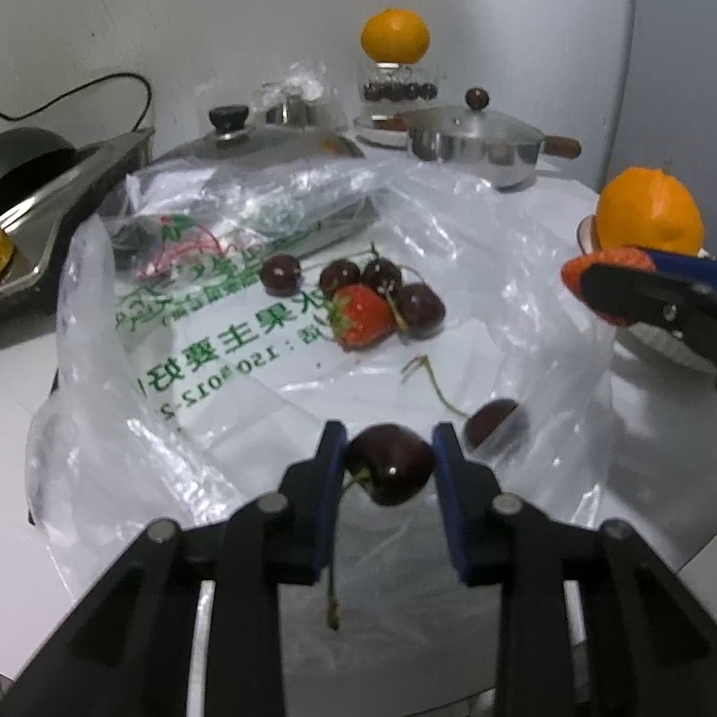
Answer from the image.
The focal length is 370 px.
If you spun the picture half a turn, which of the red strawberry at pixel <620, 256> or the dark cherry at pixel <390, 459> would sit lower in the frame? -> The red strawberry.
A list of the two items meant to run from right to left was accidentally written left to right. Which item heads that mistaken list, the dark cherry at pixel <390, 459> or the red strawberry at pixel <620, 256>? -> The dark cherry.
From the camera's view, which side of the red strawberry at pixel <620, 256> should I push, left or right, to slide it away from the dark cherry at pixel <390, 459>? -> Left.
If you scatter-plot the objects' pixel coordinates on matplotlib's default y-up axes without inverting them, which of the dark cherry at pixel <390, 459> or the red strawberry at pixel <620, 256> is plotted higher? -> The dark cherry.
